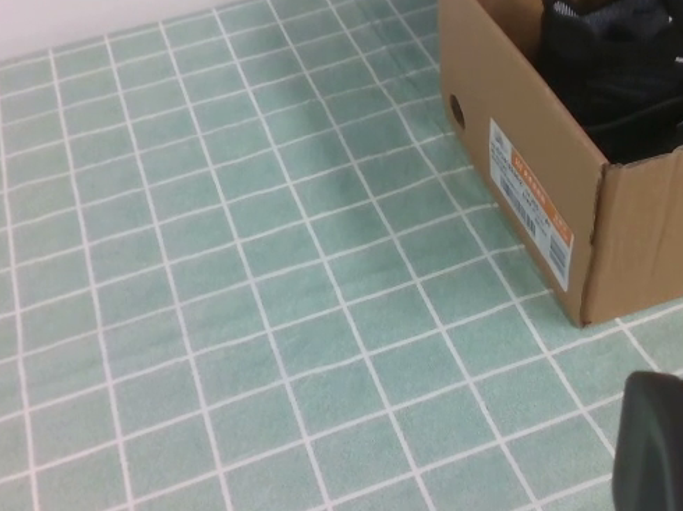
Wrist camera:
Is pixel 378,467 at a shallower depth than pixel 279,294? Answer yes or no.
Yes.
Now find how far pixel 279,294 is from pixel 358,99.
186 mm or so.
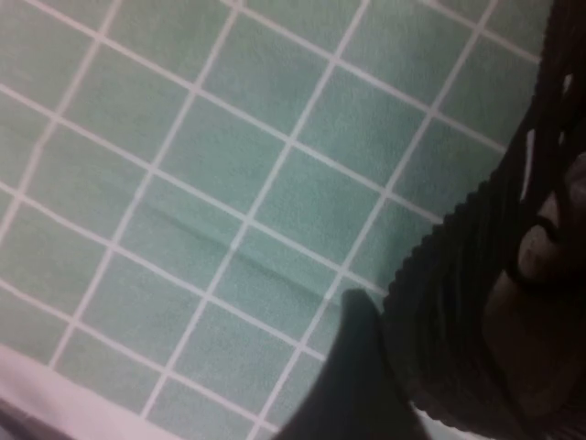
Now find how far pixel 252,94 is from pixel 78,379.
152 mm or so.
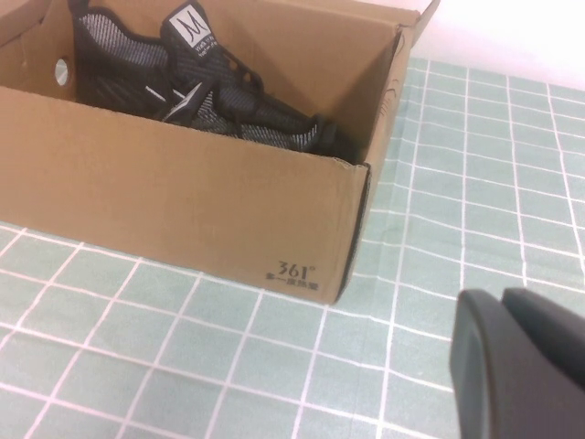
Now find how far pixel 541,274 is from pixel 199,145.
290 mm or so.
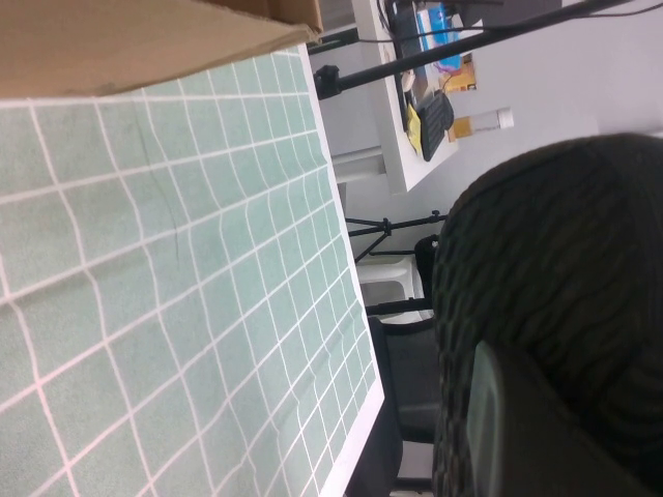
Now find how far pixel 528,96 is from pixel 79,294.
2095 mm or so.
